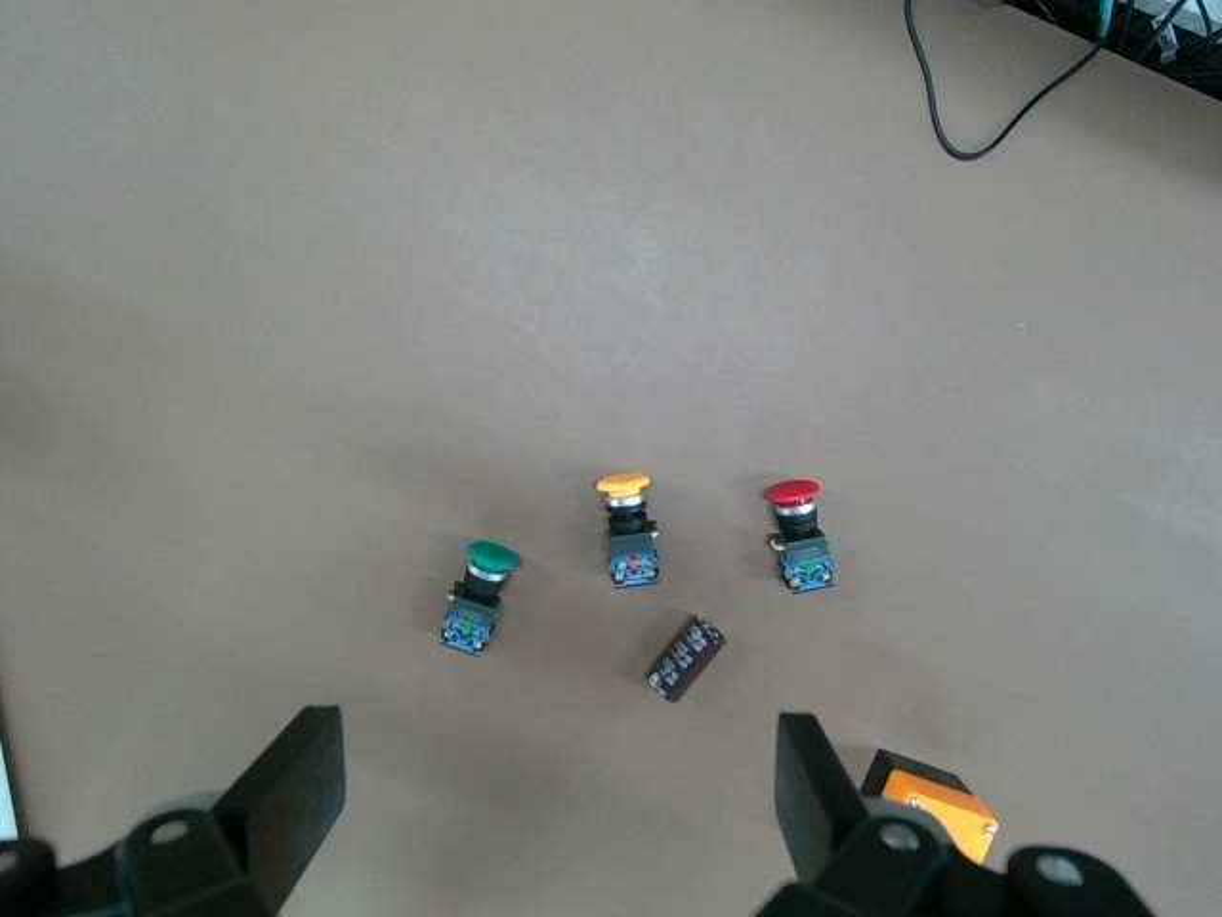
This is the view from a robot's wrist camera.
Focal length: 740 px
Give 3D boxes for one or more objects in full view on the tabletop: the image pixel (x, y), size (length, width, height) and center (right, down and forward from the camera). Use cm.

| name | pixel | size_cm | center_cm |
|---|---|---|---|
| small dark rectangular block | [697, 640] | [6.2, 3.0, 2.8] | [5.5, 14.7, 55.5] |

